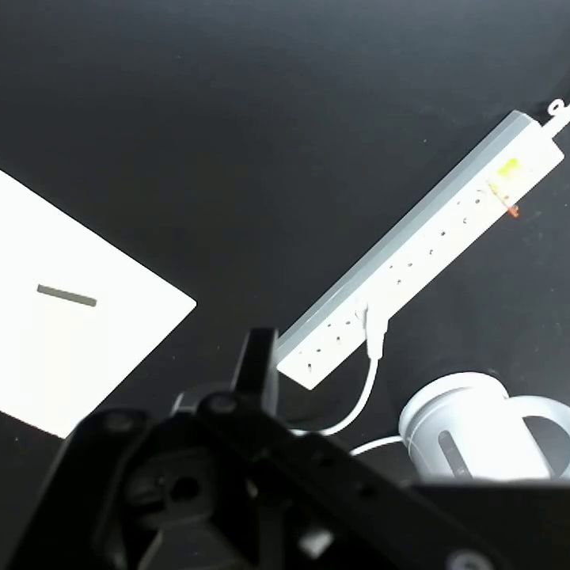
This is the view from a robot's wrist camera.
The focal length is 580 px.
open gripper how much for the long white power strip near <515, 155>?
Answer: 6.3 cm
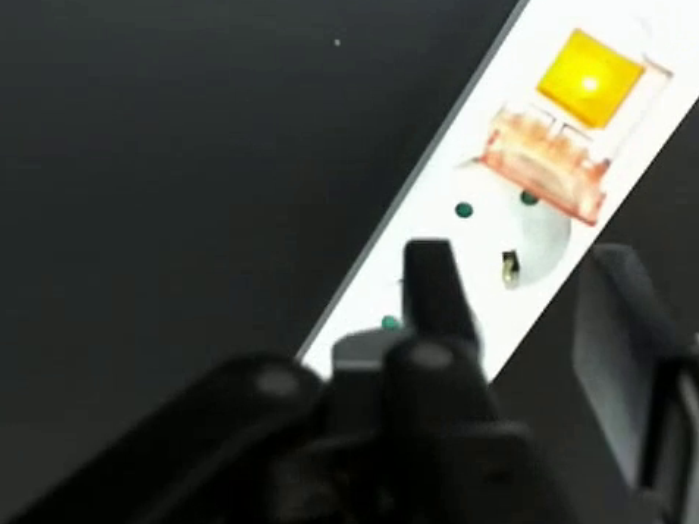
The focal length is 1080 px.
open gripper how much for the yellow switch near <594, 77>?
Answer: 2.1 cm
